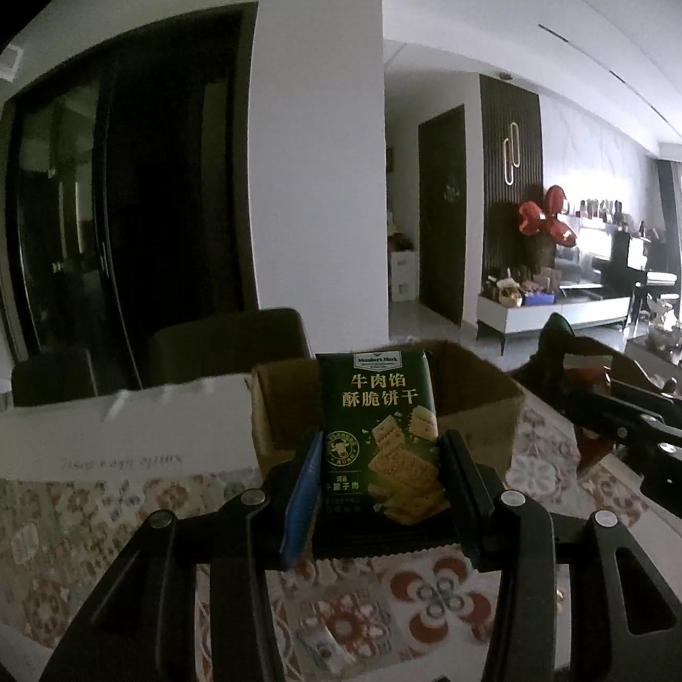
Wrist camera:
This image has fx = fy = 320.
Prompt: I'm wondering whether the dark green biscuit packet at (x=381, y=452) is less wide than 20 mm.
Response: No.

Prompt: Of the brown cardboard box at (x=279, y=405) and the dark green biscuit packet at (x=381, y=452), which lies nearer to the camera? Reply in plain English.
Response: The dark green biscuit packet sits closer.

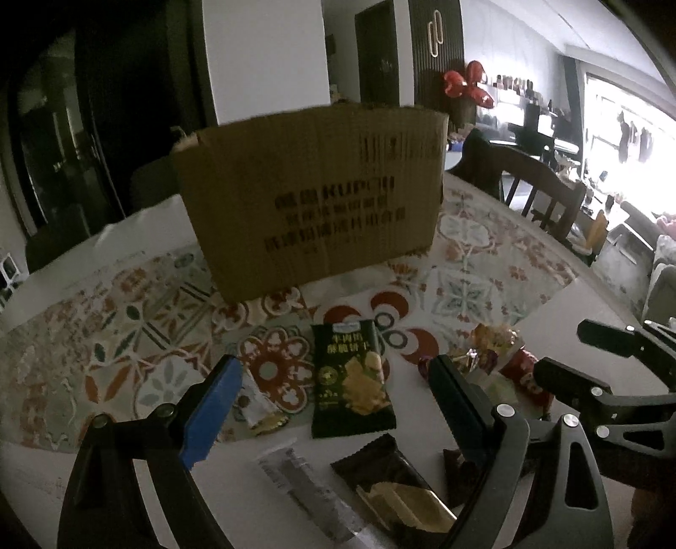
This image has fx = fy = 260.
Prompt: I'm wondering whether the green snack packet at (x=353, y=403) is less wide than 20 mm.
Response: No.

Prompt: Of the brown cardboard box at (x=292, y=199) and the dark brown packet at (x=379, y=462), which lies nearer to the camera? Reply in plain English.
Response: The dark brown packet sits closer.

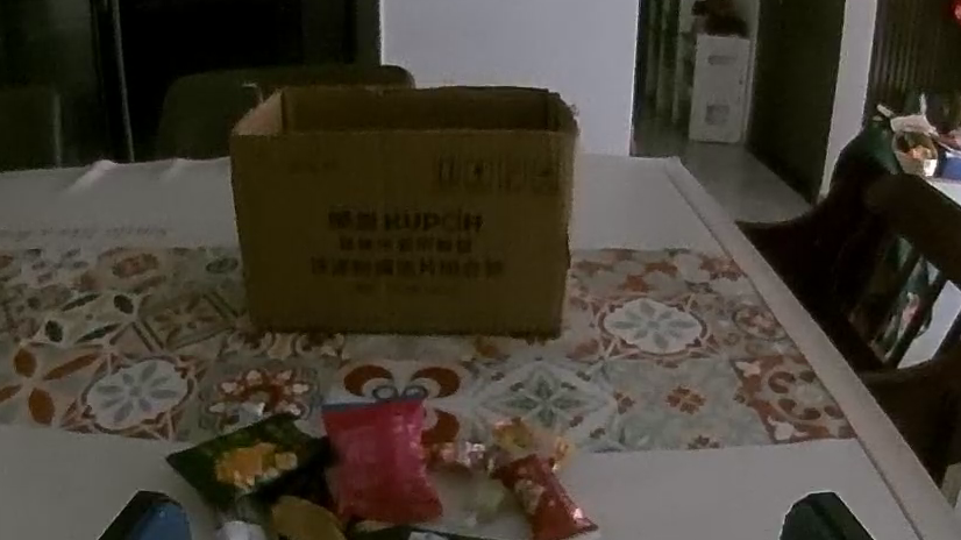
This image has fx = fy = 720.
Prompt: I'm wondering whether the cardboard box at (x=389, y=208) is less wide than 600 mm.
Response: Yes.

